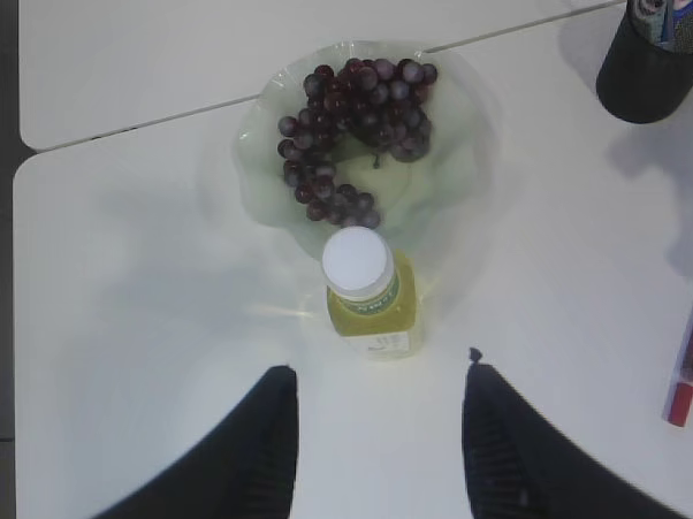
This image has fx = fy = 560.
Assuming camera axes x forward, y left, z up, what's the position vector of the dark grape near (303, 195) with respect to the gripper fingertips, in cm?
(41.3, 6.5, 9.1)

the fingertips are the origin. camera axes are x forward, y left, z up. where is the bottle, in cm?
(20.3, 0.1, 1.1)

